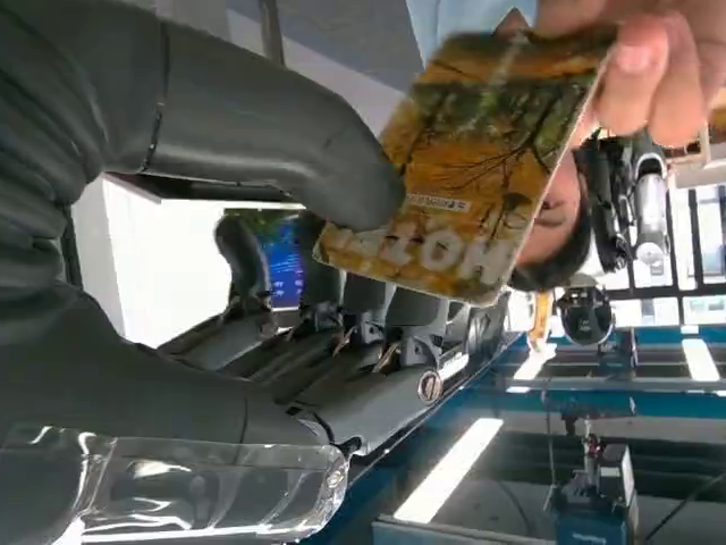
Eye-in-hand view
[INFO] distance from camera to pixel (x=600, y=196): 68.8 in
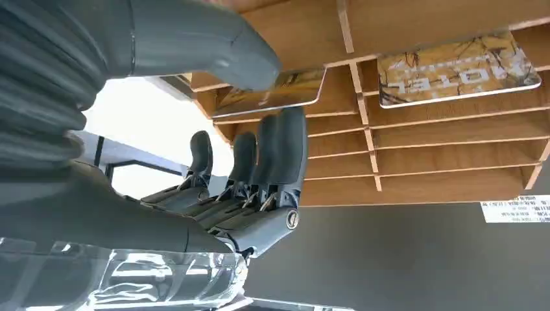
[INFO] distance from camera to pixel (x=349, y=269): 12.4 in
